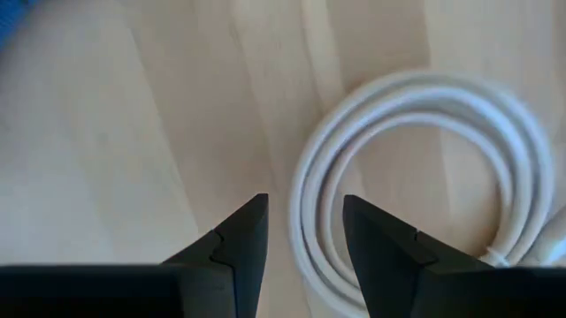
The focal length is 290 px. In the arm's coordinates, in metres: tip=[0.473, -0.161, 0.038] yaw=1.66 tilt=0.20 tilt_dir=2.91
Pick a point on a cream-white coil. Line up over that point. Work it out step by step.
Cream-white coil: pixel (424, 168)
Spot straight below the gripper: (295, 176)
Gap right in the picture ~ 0.074 m
Gap up in the picture ~ 0.004 m
Picture right, in the arm's axes = (cos(yaw), sin(yaw)) = (cos(1.66), sin(1.66)) = (-0.089, 0.996)
Picture up, in the arm's axes = (-sin(yaw), cos(yaw)) = (-0.996, -0.089)
Move = gap right * picture right + gap up * picture up = 0.074 * (-0.089, 0.996) + 0.004 * (-0.996, -0.089) = (-0.011, 0.073) m
Target = tip + move = (0.473, -0.161) + (-0.011, 0.073) = (0.462, -0.088) m
Distance to move = sqrt((-0.011)**2 + 0.073**2) = 0.074 m
Lined up before the move (within 0.02 m)? 0.074 >= 0.02, so no
